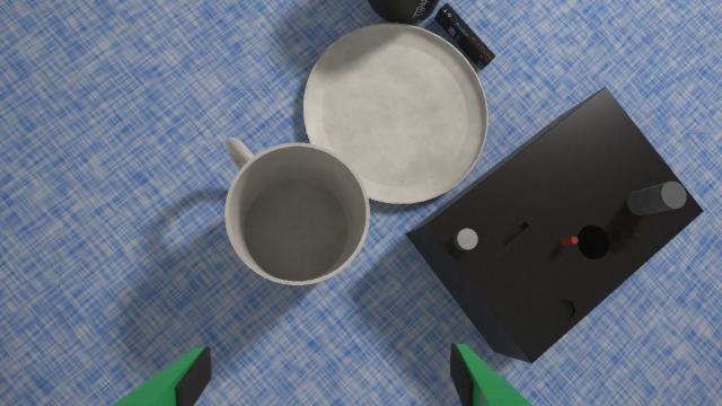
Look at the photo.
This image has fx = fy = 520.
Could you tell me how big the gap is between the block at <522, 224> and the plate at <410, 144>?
0.8 centimeters.
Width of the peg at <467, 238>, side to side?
1.6 centimeters.
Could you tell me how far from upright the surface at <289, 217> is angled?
90 degrees.
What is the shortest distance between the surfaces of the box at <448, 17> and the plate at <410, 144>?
1.0 centimeters.
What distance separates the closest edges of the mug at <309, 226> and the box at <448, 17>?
18.8 centimeters.
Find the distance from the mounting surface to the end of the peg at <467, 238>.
1.0 centimeters.
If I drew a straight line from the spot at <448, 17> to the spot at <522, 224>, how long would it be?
21.2 centimeters.
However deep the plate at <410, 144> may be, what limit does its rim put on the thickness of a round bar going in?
17.0 centimeters.
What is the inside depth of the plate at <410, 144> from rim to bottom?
0.9 centimeters.
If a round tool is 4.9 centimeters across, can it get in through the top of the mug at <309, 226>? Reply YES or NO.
YES.
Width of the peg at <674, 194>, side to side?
2.1 centimeters.
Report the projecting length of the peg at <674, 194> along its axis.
3.9 centimeters.
